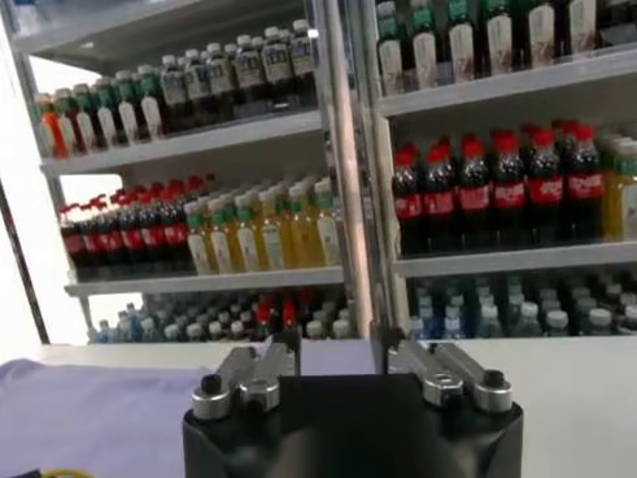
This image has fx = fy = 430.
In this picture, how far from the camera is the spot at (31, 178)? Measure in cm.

209.6

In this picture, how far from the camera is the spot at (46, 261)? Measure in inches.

86.4

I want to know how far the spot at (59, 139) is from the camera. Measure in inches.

48.7

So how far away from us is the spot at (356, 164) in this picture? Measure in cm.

85.7

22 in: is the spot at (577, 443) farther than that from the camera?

nope

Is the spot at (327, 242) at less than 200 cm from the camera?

yep

